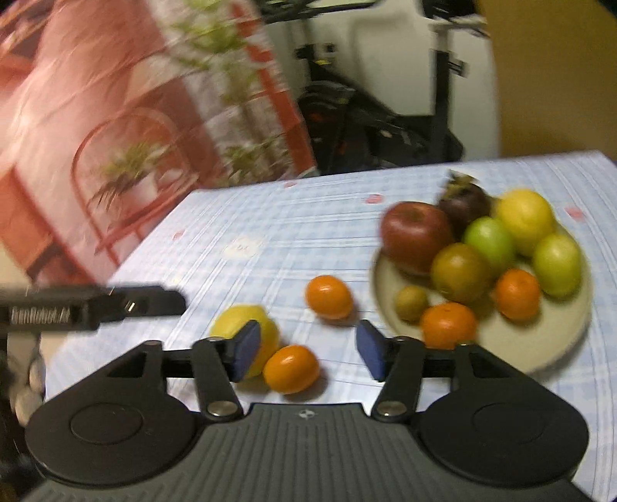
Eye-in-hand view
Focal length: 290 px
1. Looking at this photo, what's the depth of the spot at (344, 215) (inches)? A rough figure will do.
14
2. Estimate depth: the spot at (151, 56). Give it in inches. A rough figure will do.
27
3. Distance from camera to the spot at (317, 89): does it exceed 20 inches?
yes
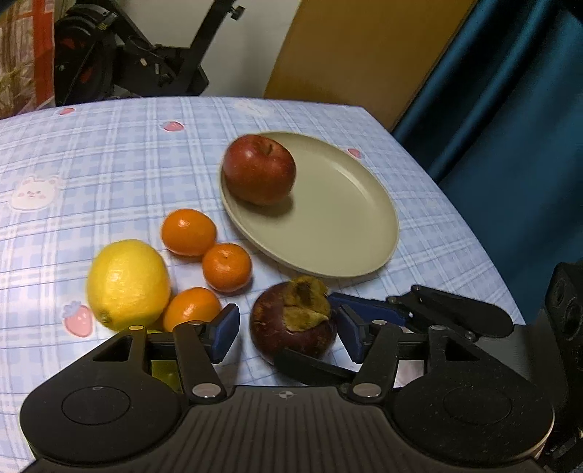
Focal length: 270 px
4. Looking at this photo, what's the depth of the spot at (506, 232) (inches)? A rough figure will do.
16
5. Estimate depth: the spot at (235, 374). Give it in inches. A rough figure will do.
7
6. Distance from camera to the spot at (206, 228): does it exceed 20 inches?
no
